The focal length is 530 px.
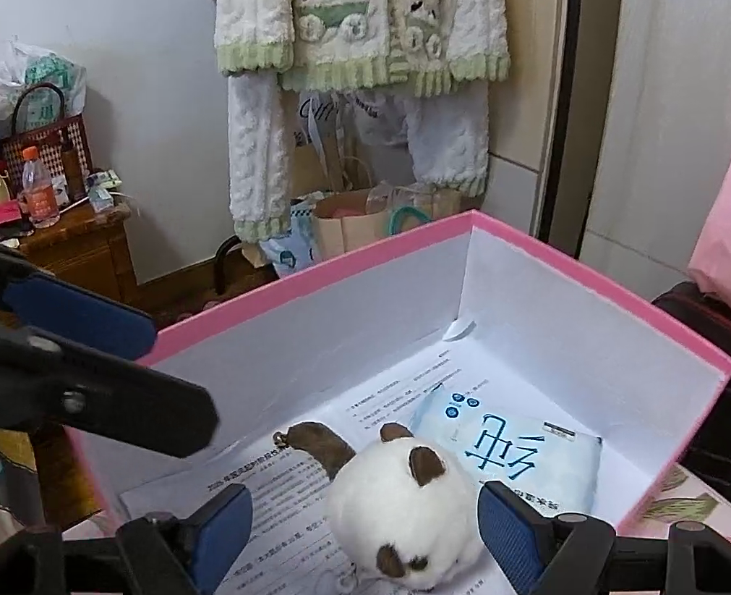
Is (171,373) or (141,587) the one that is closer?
(141,587)

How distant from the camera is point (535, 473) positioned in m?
0.29

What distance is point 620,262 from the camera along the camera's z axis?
947mm

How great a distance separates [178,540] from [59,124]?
129.6 centimetres

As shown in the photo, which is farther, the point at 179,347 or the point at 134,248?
the point at 134,248

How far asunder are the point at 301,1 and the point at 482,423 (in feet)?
2.52

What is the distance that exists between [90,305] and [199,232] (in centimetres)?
149.1

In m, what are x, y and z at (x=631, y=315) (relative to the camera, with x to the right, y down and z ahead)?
(0.156, 0.006, 0.290)

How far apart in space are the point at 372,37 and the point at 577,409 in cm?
74.8

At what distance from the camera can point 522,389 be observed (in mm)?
373

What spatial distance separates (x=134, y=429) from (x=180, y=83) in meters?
1.45

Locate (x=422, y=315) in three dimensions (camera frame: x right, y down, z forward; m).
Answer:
(0.041, 0.012, 0.386)

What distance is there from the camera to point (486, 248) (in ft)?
1.21

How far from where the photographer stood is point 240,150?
95.5 cm

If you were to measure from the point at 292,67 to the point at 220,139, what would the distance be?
690 millimetres

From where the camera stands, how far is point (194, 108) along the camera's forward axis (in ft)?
4.58

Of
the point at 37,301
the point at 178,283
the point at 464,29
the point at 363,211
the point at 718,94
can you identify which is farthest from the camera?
the point at 178,283

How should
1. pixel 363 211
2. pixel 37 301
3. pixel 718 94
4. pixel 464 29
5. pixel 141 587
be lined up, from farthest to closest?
pixel 363 211 → pixel 464 29 → pixel 718 94 → pixel 37 301 → pixel 141 587

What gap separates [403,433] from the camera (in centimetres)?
26.0

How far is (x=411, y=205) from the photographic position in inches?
44.86

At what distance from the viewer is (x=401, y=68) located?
92.4 cm

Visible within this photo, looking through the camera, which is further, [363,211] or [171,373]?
[363,211]

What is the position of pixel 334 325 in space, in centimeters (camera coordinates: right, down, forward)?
(-1.9, 1.7, 32.9)
